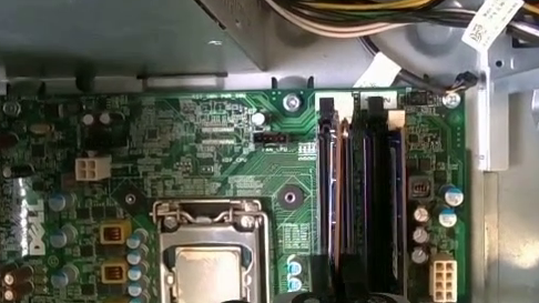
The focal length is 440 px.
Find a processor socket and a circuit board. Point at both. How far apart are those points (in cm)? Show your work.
Processor socket: pixel (213, 238), depth ≈ 20.0 cm
Circuit board: pixel (70, 187), depth ≈ 20.3 cm
Difference in the image plane ≈ 7.1 cm
Depth difference = 20.3 - 20.0 = 0.3 cm
Total distance = √(difference in the image plane² + depth difference²) = √(7.1² + 0.3²) = 7.1 cm
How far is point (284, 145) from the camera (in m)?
0.201
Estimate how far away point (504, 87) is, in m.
0.190
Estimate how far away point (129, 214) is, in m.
0.205
